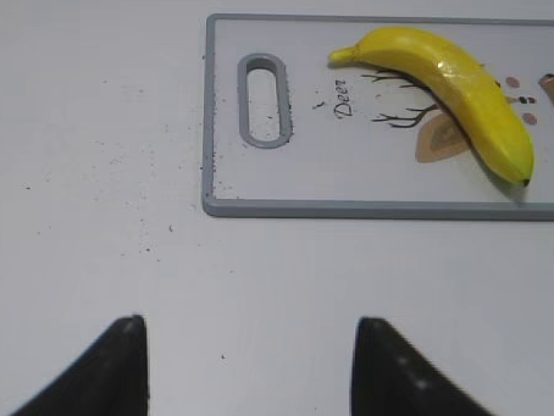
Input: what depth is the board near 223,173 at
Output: 16.9 inches
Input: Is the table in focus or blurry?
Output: Focused
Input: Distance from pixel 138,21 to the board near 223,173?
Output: 8.2 inches
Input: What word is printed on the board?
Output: Deer
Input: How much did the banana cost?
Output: I can't tell its price from the photo.
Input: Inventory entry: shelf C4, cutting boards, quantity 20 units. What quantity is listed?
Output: The listed quantity is 20 units.
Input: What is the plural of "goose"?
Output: Geese
